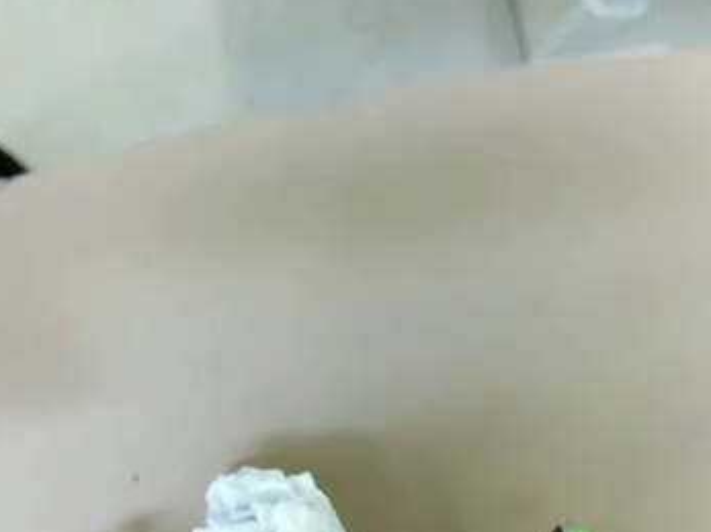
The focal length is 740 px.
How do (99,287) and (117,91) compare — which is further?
(117,91)

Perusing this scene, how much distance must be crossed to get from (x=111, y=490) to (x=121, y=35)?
104.3cm

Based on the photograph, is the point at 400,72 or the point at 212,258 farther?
the point at 400,72

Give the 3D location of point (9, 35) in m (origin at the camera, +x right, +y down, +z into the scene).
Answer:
(-0.530, -0.375, 1.051)

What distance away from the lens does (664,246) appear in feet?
0.55

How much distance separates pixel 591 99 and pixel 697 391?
0.239ft

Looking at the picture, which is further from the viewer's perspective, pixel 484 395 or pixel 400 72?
pixel 400 72

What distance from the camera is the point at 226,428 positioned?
0.504ft

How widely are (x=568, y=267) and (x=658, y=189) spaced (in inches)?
1.21

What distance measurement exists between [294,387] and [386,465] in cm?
2.6

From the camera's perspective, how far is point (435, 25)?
1107mm

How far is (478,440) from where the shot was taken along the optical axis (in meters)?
0.16

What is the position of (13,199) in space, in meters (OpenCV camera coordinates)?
(-0.075, -0.016, 0.155)

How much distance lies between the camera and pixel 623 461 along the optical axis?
0.16 metres

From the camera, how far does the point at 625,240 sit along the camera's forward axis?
165 mm

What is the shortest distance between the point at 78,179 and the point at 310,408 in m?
0.07

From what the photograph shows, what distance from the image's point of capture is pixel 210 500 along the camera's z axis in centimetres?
12.7

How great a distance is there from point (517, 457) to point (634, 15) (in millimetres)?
656

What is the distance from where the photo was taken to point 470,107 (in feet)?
0.54

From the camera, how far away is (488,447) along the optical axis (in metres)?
0.16

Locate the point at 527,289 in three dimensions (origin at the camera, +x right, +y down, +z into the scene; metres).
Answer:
(0.038, 0.005, 0.162)
